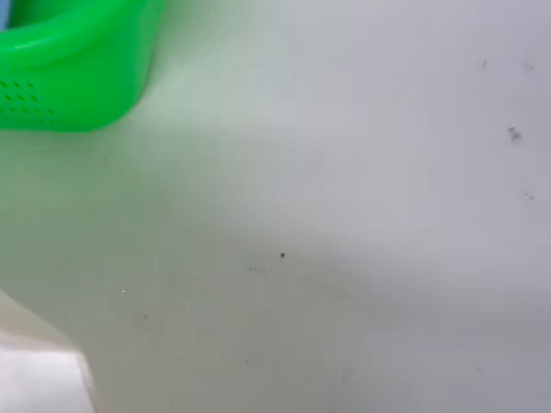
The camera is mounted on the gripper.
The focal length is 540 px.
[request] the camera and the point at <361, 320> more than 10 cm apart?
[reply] Yes.
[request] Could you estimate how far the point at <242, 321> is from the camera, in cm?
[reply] Around 23.7 cm.
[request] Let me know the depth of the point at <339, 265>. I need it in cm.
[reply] Around 25.1 cm.
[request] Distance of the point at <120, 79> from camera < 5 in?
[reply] No.
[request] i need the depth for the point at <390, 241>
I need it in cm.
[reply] Around 25.7 cm.
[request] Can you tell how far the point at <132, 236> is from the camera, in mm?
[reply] Around 255 mm.
